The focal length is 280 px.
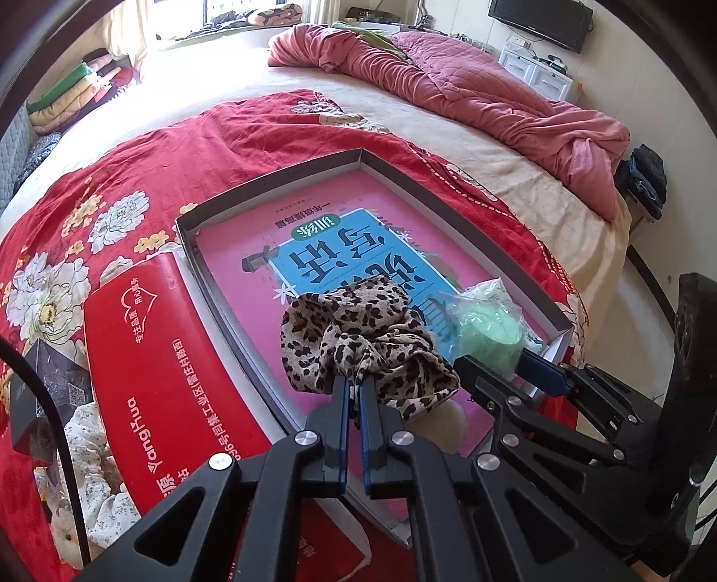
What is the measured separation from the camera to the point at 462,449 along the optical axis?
0.16 metres

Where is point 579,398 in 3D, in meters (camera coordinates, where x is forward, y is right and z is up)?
(0.121, 0.137, -0.052)

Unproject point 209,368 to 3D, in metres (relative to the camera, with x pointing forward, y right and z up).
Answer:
(0.097, -0.058, -0.022)

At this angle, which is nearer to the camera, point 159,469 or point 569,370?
point 159,469

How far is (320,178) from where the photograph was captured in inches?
10.96

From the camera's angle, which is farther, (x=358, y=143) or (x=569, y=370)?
(x=358, y=143)

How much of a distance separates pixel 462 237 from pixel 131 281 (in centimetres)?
27.0

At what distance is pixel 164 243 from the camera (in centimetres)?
22.1

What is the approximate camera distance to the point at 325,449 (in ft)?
0.25

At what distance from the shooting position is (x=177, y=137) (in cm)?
34.0

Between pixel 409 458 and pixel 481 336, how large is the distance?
9.5 cm

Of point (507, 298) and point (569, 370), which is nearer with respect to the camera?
point (569, 370)

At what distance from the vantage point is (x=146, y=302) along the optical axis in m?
0.10

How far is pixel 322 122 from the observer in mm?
378

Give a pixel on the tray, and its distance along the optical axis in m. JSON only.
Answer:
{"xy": [268, 183], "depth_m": 0.245}

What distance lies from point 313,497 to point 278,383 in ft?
0.38

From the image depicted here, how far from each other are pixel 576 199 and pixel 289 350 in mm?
613

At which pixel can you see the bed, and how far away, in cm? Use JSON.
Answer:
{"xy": [515, 148], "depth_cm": 45.4}

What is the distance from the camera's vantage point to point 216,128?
1.149 ft
